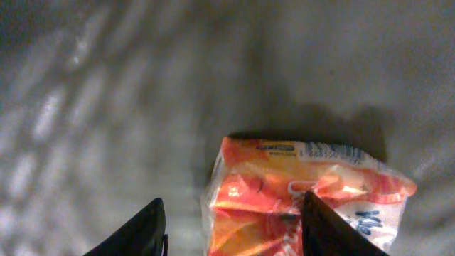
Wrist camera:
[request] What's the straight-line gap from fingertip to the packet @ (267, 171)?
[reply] about 0.027 m
